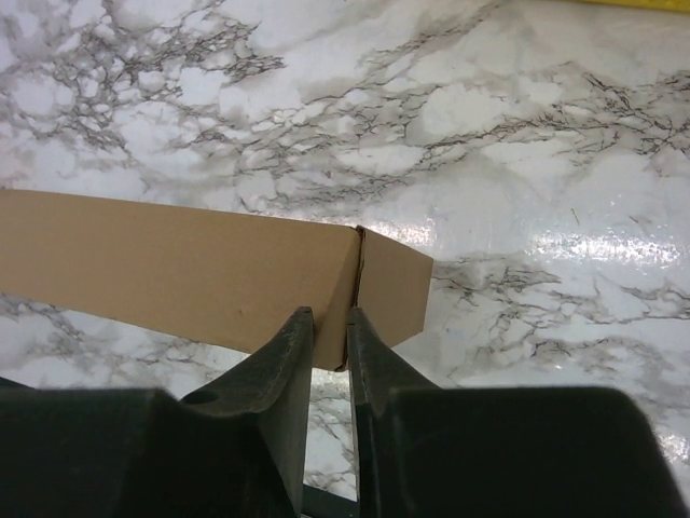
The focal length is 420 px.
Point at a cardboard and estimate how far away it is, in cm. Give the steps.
Location: (214, 277)
Edge pixels: (201, 342), (218, 212)
Span in pixels = √((218 − 201)² + (342 − 212)²) = 131 px
True span ≈ 5.8 cm
Distance from the camera = focal length × true span ÷ span in pixels = 420 × 5.8 ÷ 131 = 18.6 cm
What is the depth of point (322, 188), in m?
0.381
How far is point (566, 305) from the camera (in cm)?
30.8
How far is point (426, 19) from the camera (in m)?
0.357
